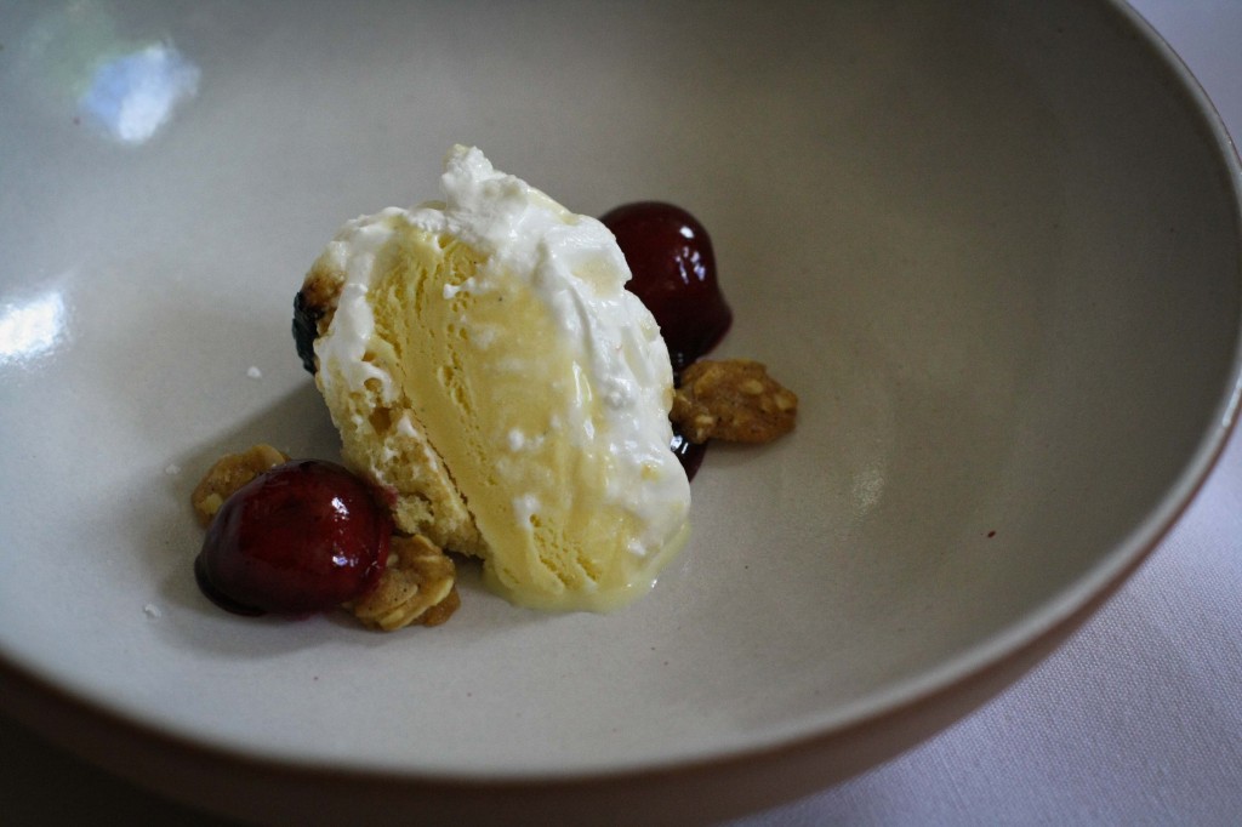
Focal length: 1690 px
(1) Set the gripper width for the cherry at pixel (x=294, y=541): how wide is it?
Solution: 0.02 m.
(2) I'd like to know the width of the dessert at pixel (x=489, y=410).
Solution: 0.07 m.
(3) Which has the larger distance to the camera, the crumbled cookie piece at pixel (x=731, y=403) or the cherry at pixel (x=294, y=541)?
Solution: The crumbled cookie piece.
